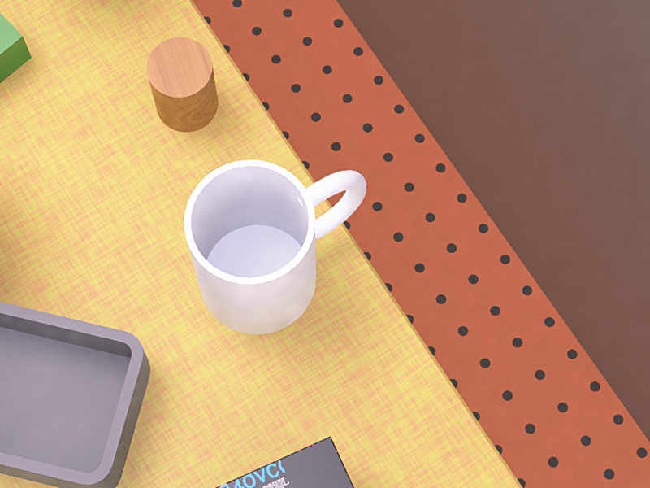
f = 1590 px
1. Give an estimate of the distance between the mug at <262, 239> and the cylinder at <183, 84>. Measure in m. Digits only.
0.096
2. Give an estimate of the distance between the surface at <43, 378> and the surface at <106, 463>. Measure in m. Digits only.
0.075
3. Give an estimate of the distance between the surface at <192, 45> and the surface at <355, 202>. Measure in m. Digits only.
0.126
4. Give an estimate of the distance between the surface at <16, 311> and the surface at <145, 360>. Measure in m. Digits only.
0.072
